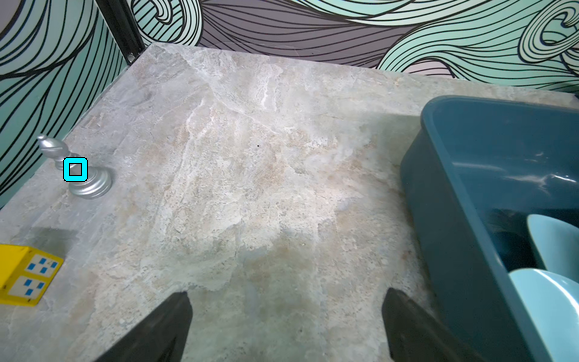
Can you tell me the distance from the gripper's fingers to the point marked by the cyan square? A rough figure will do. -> 0.19 m
